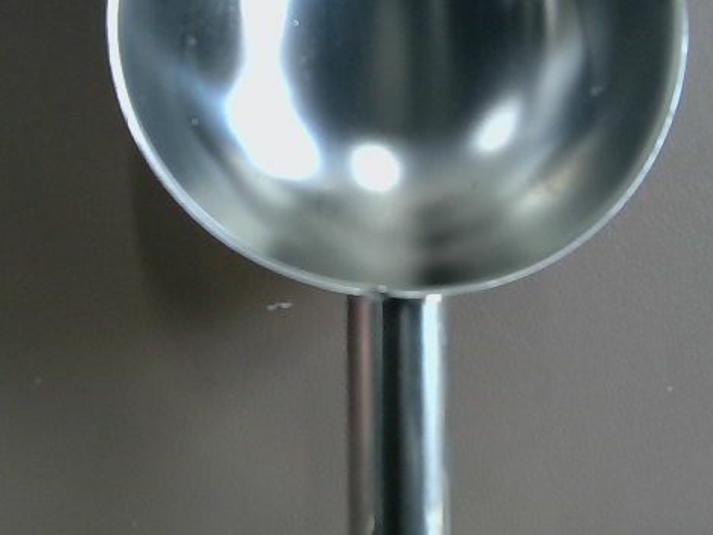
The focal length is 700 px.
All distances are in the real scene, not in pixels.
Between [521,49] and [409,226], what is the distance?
4.4 cm

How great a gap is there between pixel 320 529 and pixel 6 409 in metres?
0.081

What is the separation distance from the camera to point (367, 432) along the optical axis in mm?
111

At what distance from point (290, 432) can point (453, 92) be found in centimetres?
8.9

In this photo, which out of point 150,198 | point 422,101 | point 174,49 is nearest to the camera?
point 174,49

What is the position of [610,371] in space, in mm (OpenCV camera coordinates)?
(62, 25, 175)

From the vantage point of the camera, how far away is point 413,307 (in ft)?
0.379

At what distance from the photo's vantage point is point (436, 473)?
0.375 ft

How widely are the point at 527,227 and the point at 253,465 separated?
91mm

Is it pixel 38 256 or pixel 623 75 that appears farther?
pixel 38 256

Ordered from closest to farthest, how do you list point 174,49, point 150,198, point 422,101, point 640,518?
point 174,49, point 422,101, point 150,198, point 640,518

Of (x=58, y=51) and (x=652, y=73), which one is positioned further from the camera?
(x=58, y=51)

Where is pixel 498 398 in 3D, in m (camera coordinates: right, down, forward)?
(0.035, 0.032, 0.174)

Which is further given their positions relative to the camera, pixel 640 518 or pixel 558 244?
pixel 640 518

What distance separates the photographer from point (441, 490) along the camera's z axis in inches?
4.69

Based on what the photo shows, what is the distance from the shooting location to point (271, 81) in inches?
5.13

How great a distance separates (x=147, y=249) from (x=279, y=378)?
0.044 meters

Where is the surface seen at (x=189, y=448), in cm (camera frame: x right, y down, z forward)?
(-4.0, 4.4, 17.1)

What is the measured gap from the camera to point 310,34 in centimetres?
13.4

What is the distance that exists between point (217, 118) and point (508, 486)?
11.6 centimetres

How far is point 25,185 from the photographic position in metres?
0.159

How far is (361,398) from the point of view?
113 mm

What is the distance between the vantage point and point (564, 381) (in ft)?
0.573
